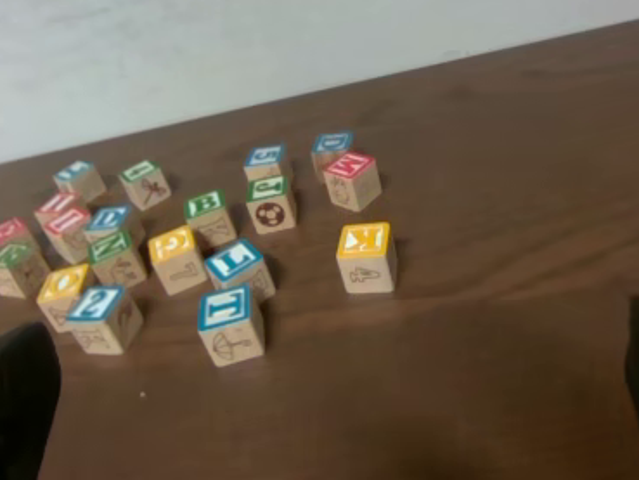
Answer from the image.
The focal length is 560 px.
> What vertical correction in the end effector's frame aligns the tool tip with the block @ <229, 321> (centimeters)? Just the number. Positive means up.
-13.3
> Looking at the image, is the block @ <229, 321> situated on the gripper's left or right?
left
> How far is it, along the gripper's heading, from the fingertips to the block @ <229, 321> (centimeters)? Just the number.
17.1
